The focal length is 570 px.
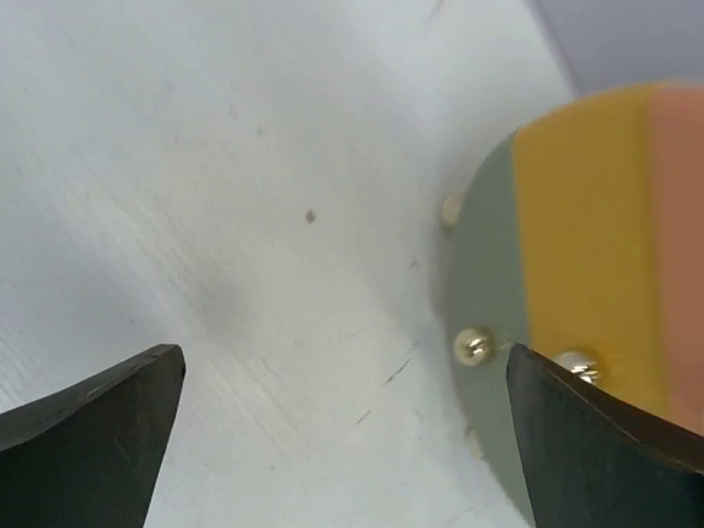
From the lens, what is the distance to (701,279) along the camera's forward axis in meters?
0.197

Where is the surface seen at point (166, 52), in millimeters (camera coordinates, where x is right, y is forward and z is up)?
(-99, 309, 112)

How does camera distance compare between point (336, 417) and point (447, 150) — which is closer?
point (336, 417)

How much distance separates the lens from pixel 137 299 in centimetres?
30.1

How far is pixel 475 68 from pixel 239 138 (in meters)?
0.167

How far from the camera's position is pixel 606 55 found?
37.9cm

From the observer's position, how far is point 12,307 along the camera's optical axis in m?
0.280

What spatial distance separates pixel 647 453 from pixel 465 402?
27.6 centimetres

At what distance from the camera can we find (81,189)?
29.2cm

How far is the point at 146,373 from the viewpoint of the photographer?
4.92 inches

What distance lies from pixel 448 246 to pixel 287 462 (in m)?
0.170

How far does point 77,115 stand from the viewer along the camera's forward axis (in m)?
0.292

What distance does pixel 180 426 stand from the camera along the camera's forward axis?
30.8 centimetres

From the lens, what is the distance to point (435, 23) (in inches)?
14.50

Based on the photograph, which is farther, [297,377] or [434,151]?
[434,151]

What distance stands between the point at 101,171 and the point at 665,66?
33.8 cm

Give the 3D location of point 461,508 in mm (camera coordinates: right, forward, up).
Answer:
(75, 373, -167)

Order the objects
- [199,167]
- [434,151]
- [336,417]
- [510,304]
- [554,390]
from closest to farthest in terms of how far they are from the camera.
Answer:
[554,390] < [510,304] < [199,167] < [336,417] < [434,151]

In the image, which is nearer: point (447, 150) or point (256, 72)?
point (256, 72)

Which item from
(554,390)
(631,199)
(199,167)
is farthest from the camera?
(199,167)

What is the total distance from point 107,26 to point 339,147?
137 mm

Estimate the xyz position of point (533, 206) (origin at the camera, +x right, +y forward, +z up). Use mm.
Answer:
(86, 265, 27)

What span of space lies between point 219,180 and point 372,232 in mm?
96
